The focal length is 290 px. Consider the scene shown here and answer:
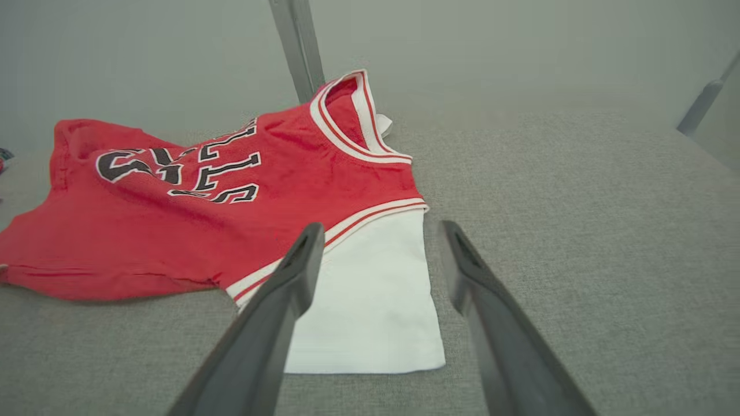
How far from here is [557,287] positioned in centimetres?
19.6

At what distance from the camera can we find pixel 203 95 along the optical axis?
70.1 cm

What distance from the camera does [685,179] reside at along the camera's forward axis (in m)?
0.257

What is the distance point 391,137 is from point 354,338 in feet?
0.744

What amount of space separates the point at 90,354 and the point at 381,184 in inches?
10.06

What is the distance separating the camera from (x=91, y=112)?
0.729 m

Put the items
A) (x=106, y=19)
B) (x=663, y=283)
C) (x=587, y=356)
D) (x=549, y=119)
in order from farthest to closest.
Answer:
(x=106, y=19) → (x=549, y=119) → (x=663, y=283) → (x=587, y=356)

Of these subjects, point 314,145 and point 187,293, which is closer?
point 187,293

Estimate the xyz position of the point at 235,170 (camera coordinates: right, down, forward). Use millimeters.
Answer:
(-126, -33, 267)

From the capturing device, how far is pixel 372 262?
213 mm

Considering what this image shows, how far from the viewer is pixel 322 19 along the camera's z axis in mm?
582

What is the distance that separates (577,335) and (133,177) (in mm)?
358

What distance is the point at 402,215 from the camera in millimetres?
232

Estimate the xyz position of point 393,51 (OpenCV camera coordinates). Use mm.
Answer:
(55, -340, 622)

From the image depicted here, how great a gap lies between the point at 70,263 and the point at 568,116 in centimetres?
52.2

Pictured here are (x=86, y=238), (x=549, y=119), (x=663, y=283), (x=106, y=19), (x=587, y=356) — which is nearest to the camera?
(x=587, y=356)

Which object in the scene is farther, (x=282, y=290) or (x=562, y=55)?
(x=562, y=55)

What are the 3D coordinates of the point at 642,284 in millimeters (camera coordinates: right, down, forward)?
(192, 56, 192)

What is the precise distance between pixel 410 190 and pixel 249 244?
14.3cm

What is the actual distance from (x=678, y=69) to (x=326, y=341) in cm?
96.9

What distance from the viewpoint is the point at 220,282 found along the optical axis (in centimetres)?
20.4

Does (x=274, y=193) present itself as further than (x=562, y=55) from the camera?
No

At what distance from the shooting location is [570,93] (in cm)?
39.2
